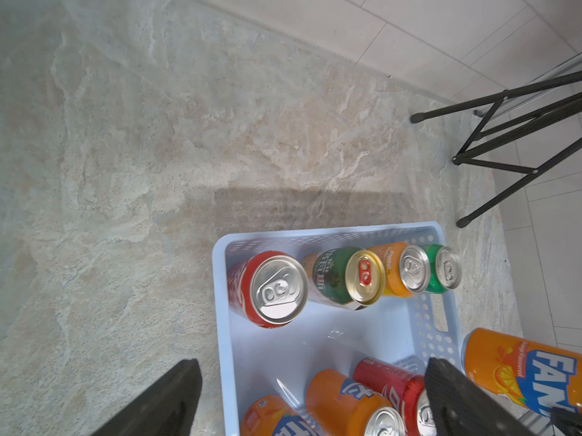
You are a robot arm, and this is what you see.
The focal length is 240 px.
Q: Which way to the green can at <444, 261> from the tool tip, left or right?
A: Pretty sure it's right.
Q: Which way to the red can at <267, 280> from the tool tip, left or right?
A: Pretty sure it's left.
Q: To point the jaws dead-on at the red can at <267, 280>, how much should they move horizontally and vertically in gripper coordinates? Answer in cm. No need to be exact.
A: The alignment correction needed for the red can at <267, 280> in the end effector's frame is 4 centimeters left and 4 centimeters down.
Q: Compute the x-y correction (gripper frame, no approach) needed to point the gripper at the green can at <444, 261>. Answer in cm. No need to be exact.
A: Aligning the claw with the green can at <444, 261> in the gripper's frame takes 17 centimeters right and 9 centimeters down.
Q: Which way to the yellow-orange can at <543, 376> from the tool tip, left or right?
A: Pretty sure it's right.
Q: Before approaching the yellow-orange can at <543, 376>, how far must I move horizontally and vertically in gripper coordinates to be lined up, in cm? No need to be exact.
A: The gripper should go 23 centimeters right and 14 centimeters down.
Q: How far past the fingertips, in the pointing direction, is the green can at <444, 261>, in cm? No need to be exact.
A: The green can at <444, 261>: 21 centimeters.
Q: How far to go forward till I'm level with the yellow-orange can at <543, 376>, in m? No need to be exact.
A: That'd be 0.09 meters.
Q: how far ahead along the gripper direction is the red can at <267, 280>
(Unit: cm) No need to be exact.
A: Estimated 10 centimeters.
